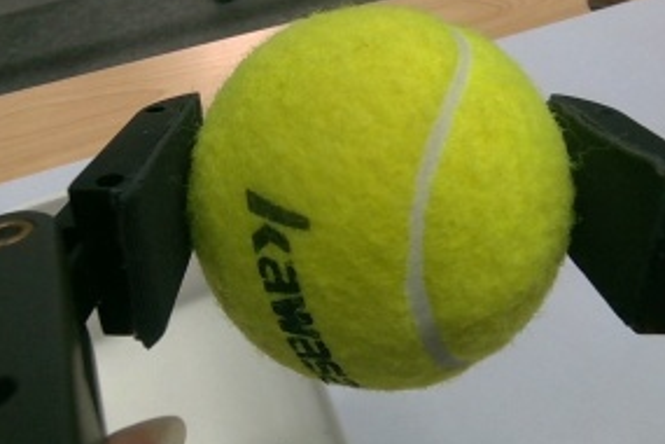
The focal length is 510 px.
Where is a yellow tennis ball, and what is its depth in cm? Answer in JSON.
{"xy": [383, 190], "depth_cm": 7.0}
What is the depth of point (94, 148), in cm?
33.5
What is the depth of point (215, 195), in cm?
8.3
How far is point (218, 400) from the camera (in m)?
0.220
